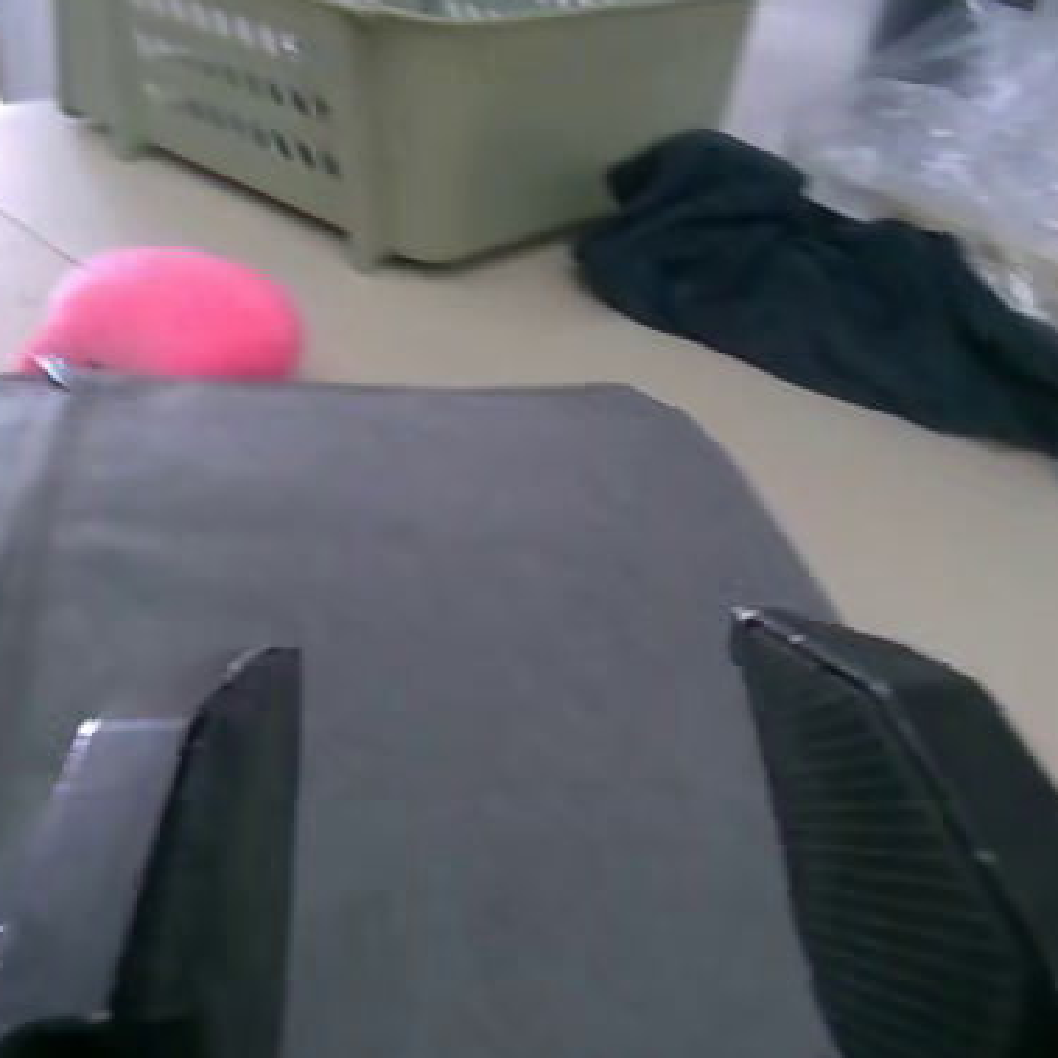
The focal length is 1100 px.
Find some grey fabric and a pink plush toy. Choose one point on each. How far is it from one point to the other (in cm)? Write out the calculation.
Grey fabric: at (558, 1039), depth ≈ 16.6 cm
Pink plush toy: at (146, 312), depth ≈ 36.7 cm
Offset in the image plane ≈ 19.2 cm
Depth offset = 36.7 − 16.6 = 20.1 cm
Straight-line distance = √(offset in the image plane² + depth offset²) = √(19.2² + 20.1²) = 27.8 cm
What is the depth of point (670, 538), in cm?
29.8
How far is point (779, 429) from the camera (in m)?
0.41
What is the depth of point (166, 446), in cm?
30.5
